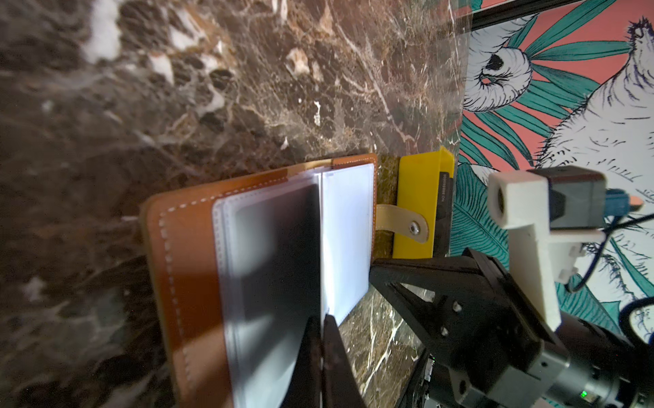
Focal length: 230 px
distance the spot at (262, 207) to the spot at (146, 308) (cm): 4.6
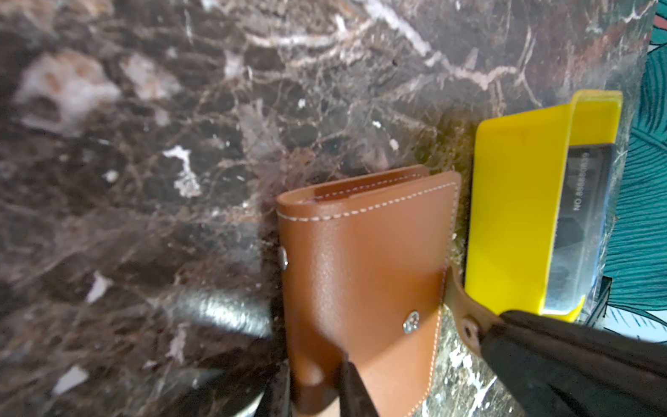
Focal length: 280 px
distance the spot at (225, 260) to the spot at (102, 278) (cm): 2.8
